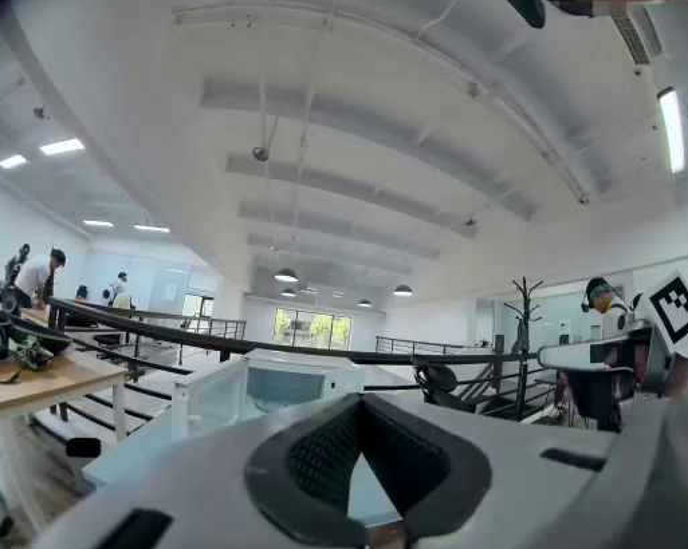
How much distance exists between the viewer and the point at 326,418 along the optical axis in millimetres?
77

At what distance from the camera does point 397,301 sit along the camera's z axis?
6261 mm

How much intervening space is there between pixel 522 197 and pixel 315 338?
232.91 inches

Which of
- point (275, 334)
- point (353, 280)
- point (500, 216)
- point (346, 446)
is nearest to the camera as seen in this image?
point (346, 446)

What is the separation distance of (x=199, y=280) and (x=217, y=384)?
5.452 metres

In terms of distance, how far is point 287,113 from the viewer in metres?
2.140

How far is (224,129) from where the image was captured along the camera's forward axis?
2.469 meters

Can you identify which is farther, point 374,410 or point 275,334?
point 275,334

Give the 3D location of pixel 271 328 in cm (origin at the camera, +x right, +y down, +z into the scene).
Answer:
(-210.6, 154.2, 556.7)

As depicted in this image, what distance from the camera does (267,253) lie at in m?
5.996

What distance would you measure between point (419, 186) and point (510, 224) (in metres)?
2.326

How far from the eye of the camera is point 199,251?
325.4cm

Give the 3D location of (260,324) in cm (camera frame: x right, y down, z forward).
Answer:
(-242.3, 142.4, 555.4)

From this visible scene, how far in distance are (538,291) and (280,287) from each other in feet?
22.707

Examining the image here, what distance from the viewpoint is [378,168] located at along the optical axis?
3.219 meters

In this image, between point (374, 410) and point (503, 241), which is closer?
point (374, 410)

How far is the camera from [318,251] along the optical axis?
588.4cm

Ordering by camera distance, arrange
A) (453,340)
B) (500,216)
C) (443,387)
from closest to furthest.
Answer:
(443,387) → (500,216) → (453,340)

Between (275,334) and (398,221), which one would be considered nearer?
(398,221)

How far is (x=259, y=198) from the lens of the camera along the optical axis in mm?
4183

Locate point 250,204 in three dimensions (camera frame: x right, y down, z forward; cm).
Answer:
(-216.3, -164.9, 442.1)

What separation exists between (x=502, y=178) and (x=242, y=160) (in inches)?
176.28

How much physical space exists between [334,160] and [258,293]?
4410 millimetres
